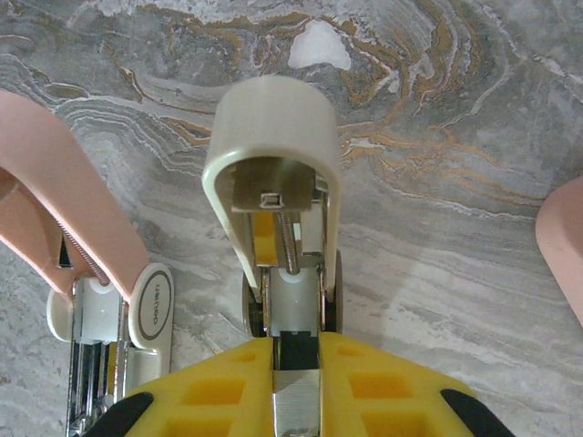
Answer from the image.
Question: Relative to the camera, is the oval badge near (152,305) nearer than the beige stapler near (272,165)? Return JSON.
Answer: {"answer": false}

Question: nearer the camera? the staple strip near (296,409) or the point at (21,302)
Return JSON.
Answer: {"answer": "staple strip near (296,409)"}

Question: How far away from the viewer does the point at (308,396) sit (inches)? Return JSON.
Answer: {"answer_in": 3.8}

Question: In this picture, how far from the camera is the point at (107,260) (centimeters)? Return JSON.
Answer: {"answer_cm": 8.7}

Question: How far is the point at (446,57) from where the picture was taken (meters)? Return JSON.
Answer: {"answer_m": 0.119}

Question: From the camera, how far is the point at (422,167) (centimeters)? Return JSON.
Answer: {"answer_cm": 11.8}

